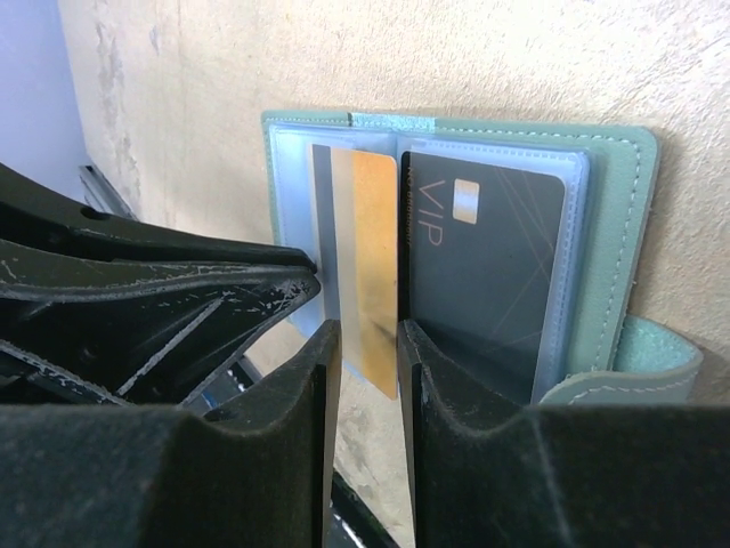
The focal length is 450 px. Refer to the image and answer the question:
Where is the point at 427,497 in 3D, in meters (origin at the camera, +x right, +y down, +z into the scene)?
(0.009, 0.037, 0.076)

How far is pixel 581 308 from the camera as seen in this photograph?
105 millimetres

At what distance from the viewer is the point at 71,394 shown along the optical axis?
0.477ft

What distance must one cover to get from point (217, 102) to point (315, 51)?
4.01 inches

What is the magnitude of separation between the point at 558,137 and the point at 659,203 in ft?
0.083

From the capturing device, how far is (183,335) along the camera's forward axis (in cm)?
16.1

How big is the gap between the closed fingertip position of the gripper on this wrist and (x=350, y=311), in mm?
22

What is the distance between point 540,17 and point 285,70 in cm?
11.7

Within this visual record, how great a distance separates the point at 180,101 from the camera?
288 millimetres

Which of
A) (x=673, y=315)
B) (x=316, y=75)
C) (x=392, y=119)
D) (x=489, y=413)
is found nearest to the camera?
(x=489, y=413)

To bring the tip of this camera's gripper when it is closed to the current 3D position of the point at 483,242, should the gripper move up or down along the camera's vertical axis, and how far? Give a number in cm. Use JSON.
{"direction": "up", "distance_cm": 2.6}

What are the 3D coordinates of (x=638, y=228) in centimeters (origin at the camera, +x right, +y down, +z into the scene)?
(5.5, -1.1, 9.2)

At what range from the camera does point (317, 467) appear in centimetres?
8.8

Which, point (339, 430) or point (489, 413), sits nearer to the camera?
point (489, 413)

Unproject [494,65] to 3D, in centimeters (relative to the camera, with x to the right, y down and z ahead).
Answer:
(3.1, -5.5, 11.4)

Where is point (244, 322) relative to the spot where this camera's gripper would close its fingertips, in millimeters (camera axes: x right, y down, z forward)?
(-48, 0, 22)

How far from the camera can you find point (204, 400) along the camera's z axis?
1.254ft

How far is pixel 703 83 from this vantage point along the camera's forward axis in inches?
3.26

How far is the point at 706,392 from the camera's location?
0.312ft

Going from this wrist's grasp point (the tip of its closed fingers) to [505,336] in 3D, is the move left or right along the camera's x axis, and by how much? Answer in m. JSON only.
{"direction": "right", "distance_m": 0.037}

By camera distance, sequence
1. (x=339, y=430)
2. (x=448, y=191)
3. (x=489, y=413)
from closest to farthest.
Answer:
(x=489, y=413)
(x=448, y=191)
(x=339, y=430)

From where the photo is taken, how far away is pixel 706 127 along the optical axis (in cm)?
8.4

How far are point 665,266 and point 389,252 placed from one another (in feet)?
0.243

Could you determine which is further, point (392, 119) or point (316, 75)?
point (316, 75)

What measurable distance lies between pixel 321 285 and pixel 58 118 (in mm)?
597

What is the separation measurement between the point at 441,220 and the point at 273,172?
9.6 centimetres

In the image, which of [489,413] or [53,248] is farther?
[53,248]
